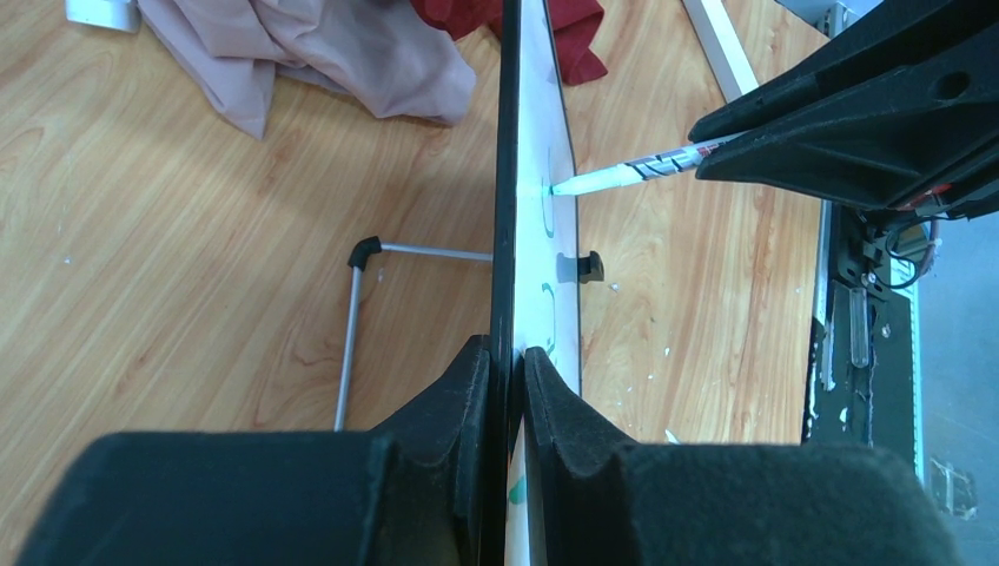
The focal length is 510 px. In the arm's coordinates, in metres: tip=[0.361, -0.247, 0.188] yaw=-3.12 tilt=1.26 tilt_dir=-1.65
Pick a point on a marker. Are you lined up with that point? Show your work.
Marker: at (681, 159)
Going straight down, the gripper lands at: (417, 418)
Error right in the picture ≈ 0.074 m
Error up in the picture ≈ 0.088 m
Picture right, in the arm's axes = (cos(yaw), sin(yaw)) = (cos(-3.12), sin(-3.12)) = (-1.000, -0.022)
Picture up, in the arm's axes = (-sin(yaw), cos(yaw)) = (0.022, -1.000)
Move = error right × picture right + error up × picture up = 0.074 × (-1.000, -0.022) + 0.088 × (0.022, -1.000) = (-0.072, -0.090) m
Goal = tip + move = (0.361, -0.247) + (-0.072, -0.090) = (0.289, -0.337) m
Distance to move = √((-0.072)² + (-0.090)²) = 0.115 m
Lined up (within 0.02 m)? 0.115 ≥ 0.02, so no
